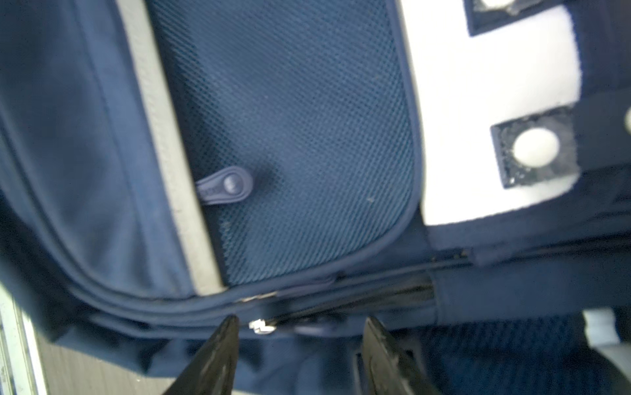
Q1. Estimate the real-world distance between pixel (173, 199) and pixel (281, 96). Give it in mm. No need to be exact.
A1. 55 millimeters

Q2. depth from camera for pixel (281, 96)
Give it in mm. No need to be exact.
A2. 88 millimeters

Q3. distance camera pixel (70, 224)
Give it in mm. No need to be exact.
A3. 84 millimeters

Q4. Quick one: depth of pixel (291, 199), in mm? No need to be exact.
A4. 90 millimeters

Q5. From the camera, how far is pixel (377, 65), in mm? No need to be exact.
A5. 86 millimeters

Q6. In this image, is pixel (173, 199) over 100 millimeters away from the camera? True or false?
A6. false

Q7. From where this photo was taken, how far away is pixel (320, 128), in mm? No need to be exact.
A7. 88 millimeters

